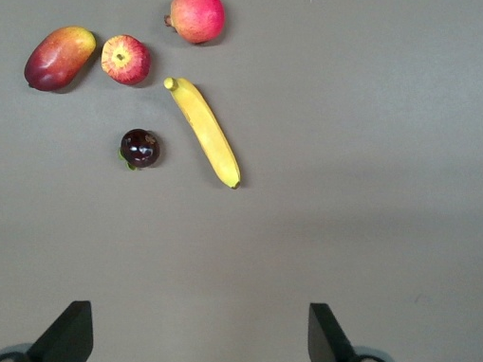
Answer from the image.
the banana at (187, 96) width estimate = 36 millimetres
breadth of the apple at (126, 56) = 69 millimetres
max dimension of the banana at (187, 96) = 182 millimetres
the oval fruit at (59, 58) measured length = 115 millimetres
